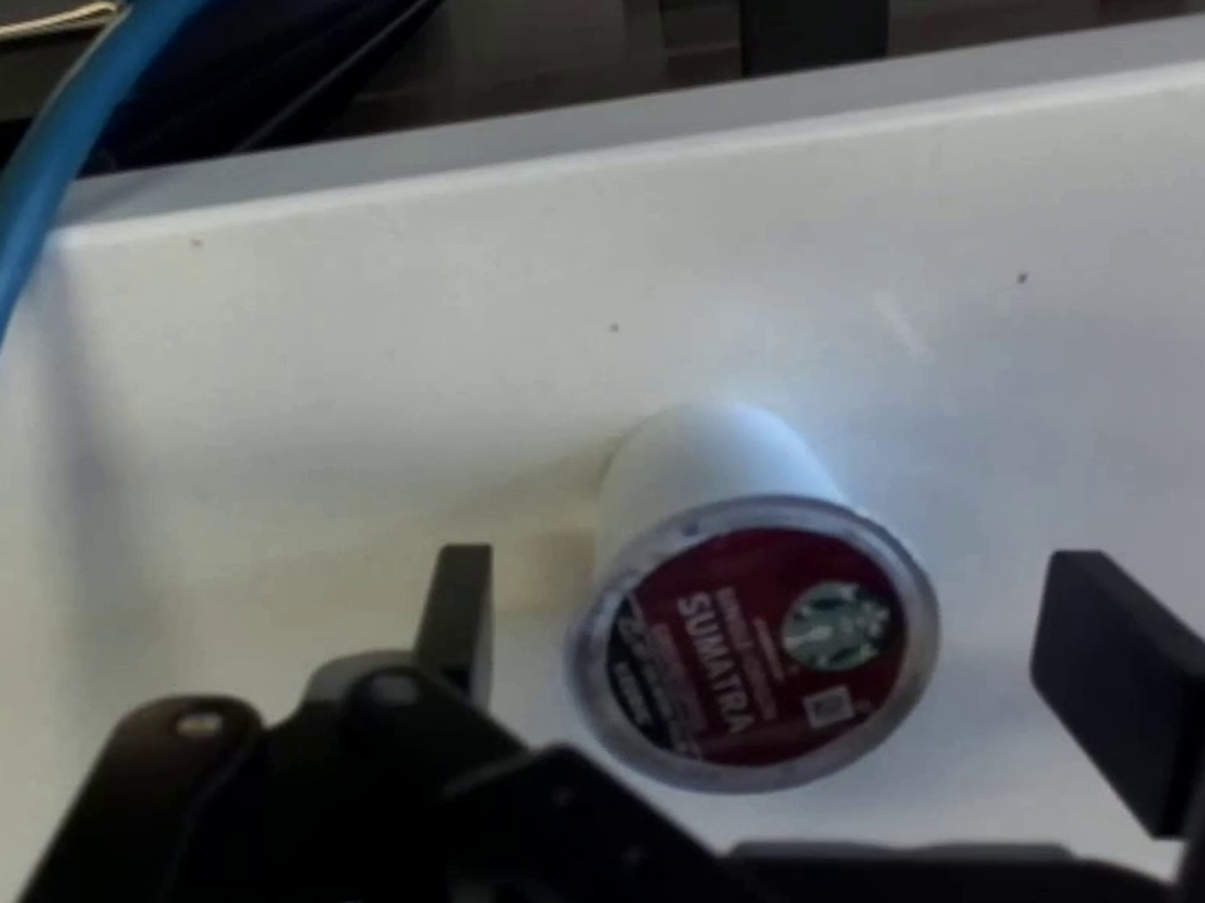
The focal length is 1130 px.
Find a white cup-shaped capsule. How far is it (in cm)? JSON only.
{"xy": [752, 602], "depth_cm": 15.1}
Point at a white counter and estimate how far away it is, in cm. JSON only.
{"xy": [330, 432], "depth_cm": 18.9}
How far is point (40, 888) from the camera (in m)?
0.09
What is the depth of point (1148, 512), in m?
0.20
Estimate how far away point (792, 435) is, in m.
0.19
